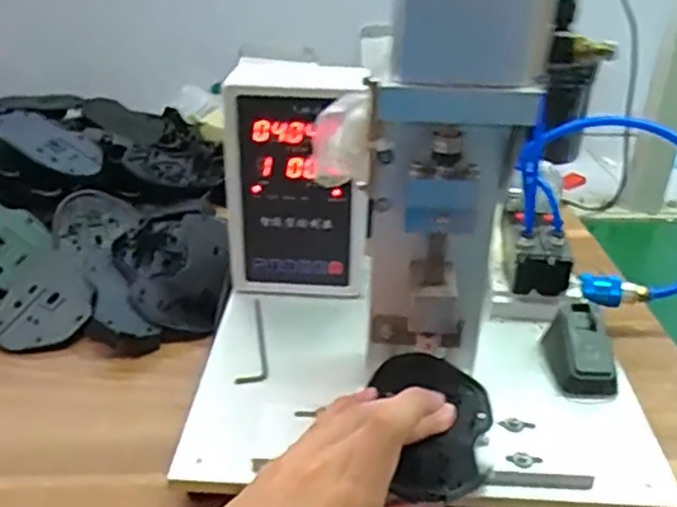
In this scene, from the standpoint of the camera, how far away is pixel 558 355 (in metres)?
0.505

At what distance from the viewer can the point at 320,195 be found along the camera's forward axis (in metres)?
0.558

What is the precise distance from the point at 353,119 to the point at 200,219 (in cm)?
32.7

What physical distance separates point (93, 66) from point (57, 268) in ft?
3.502

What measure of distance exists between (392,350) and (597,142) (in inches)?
27.85

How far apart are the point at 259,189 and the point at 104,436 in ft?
0.708

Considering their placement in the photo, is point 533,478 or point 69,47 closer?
point 533,478

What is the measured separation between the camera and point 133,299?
1.907 feet

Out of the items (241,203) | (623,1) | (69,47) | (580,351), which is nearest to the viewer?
(580,351)

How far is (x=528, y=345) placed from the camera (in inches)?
21.28

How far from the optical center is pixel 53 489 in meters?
0.440

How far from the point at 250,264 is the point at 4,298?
208 mm

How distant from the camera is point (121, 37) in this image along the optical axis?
5.103 ft

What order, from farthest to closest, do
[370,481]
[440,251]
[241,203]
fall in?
[241,203], [440,251], [370,481]

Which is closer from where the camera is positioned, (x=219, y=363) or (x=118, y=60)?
(x=219, y=363)

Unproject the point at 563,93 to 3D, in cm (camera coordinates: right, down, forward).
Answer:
(30.7, -21.9, 96.4)

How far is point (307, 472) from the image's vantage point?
33.6 cm

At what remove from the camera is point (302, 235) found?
576 millimetres

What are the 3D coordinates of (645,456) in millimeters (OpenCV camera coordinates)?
(192, 127, 442)

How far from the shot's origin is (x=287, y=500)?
0.333 metres

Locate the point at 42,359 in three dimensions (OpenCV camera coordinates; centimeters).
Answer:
(-23.4, 8.4, 55.8)

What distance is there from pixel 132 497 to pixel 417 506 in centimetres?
18.5

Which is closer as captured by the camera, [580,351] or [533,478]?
[533,478]
